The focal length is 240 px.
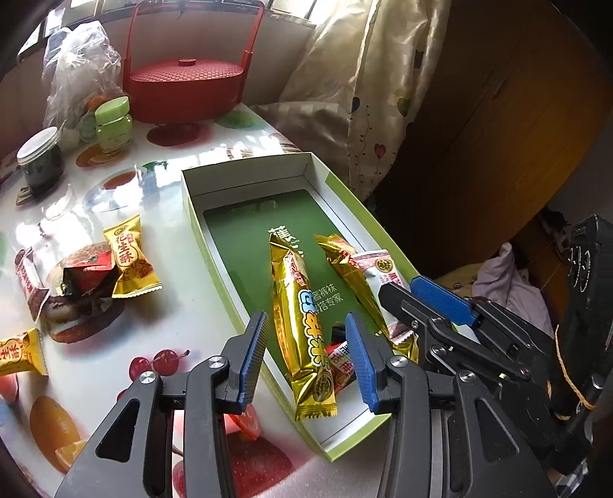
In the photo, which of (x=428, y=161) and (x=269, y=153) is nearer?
(x=269, y=153)

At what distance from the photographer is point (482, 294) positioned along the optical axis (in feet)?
2.197

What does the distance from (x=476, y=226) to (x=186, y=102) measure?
94.2 cm

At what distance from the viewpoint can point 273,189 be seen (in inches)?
9.62

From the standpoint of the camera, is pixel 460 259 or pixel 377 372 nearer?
pixel 377 372

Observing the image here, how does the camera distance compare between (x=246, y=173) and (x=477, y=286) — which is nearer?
(x=246, y=173)

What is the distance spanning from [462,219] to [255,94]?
2.701 ft

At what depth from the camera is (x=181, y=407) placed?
63 millimetres

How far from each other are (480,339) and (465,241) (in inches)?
32.71

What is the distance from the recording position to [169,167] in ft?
0.735

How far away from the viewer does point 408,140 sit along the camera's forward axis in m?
0.622

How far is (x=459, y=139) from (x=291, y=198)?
29.28 inches

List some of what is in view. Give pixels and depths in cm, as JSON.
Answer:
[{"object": "long gold bar", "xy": [303, 326], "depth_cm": 13.4}]

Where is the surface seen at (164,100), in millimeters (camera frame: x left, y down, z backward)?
(205, -230, -243)

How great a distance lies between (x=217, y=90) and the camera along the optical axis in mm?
280

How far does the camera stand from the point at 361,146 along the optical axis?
55.1cm

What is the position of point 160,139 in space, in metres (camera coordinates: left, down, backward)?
(0.198, -0.161, -0.249)

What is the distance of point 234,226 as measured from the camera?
206 millimetres
